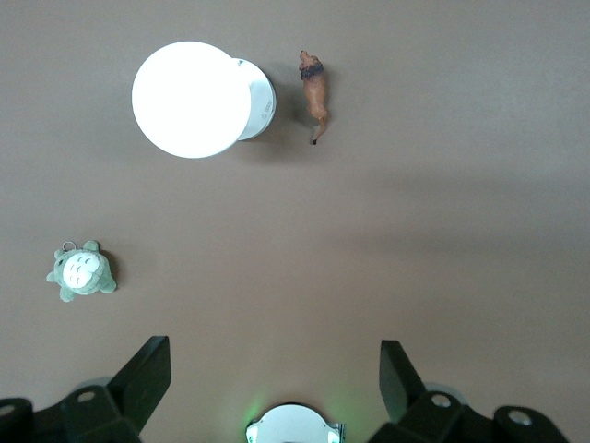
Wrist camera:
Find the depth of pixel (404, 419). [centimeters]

9.4 cm.

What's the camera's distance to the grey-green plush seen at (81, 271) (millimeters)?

590 mm.

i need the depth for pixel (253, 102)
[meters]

0.530 m.

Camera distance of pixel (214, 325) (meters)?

0.674 m.

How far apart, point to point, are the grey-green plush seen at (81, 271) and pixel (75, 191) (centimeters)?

14.2 cm.

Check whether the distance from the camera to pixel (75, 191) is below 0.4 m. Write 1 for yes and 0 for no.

0

